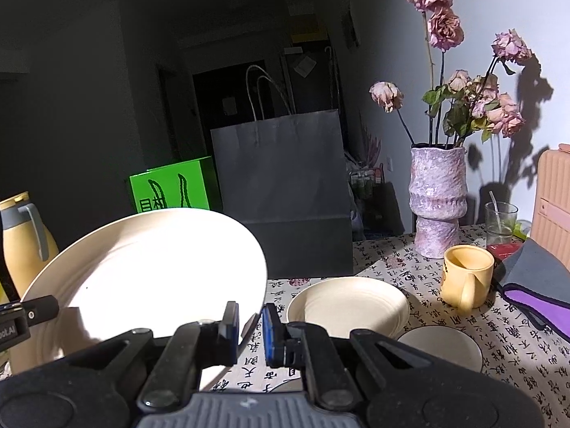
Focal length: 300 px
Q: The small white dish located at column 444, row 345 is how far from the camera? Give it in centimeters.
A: Close to 30 centimeters.
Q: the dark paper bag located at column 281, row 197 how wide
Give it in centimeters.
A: About 26 centimeters across.
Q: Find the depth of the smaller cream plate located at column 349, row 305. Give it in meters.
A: The depth is 0.51 meters.
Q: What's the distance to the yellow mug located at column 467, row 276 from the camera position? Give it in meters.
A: Around 0.38 meters.
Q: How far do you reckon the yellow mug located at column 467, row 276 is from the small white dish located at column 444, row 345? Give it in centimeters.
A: That's roughly 14 centimeters.
